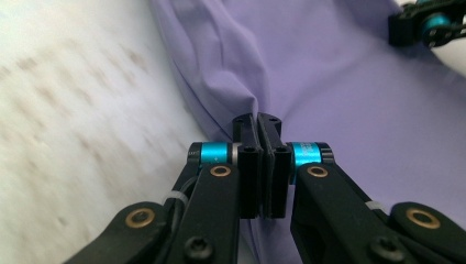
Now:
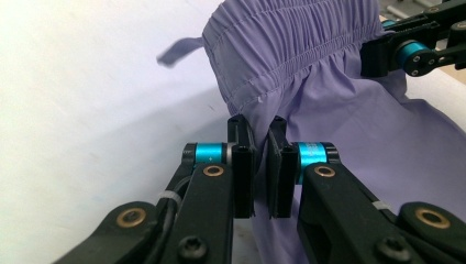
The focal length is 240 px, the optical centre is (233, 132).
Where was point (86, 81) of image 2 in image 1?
out of view
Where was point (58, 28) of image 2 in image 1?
out of view
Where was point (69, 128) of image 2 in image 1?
out of view
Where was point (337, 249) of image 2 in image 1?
on the gripper
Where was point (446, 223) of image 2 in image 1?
on the gripper
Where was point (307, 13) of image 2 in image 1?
out of view
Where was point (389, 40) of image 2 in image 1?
moved
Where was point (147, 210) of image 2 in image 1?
on the gripper
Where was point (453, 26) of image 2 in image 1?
out of view
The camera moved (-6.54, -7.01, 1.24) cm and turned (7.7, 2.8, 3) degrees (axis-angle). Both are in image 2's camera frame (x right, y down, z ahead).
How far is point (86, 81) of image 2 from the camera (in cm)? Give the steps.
Match in image 1: out of view, so can't triangulate
Depth ≈ 15.5 cm
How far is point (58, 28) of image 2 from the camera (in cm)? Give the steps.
Match in image 1: out of view, so can't triangulate
Depth ≈ 18.0 cm
